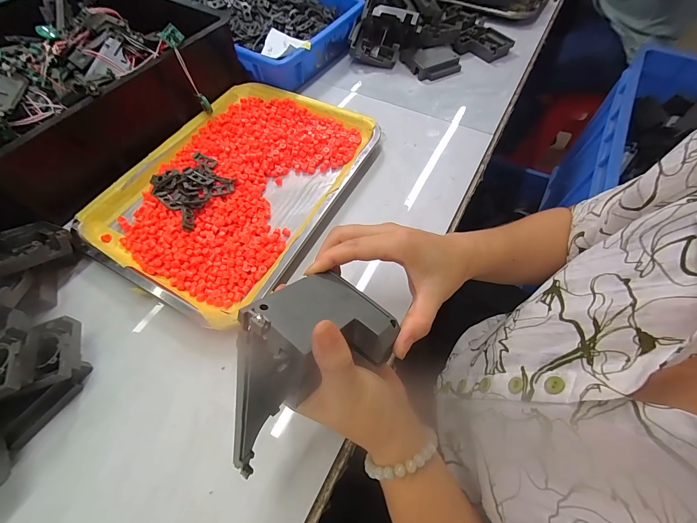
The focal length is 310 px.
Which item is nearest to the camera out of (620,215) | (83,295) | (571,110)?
(620,215)

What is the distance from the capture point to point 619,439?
169 millimetres

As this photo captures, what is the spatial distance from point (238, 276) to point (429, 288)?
0.694 ft

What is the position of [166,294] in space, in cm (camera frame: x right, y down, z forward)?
(-18.9, 3.5, 32.3)

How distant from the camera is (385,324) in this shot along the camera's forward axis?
0.205m

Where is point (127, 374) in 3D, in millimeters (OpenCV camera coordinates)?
(-213, 109, 298)

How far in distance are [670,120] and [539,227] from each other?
69.5 centimetres

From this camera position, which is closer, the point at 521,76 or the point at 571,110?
the point at 521,76

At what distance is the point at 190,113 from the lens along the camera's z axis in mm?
452

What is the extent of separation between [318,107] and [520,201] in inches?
33.52

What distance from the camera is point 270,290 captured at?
32.2cm

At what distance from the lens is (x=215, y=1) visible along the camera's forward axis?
1.874 ft

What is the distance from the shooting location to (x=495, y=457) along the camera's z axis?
8.38 inches

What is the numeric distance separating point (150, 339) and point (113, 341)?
1.50 inches

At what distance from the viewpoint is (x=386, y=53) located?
1.782 ft

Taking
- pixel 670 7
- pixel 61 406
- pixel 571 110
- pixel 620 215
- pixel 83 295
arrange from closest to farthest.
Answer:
pixel 620 215
pixel 61 406
pixel 83 295
pixel 670 7
pixel 571 110

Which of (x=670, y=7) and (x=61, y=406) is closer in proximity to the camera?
(x=61, y=406)

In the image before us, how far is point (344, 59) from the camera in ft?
1.856

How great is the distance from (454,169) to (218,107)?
37.1 centimetres

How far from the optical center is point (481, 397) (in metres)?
0.255

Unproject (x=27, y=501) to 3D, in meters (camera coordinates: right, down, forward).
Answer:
(-0.260, 0.194, 0.251)

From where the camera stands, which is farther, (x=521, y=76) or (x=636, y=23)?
(x=636, y=23)

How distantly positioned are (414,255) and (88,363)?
1.067ft
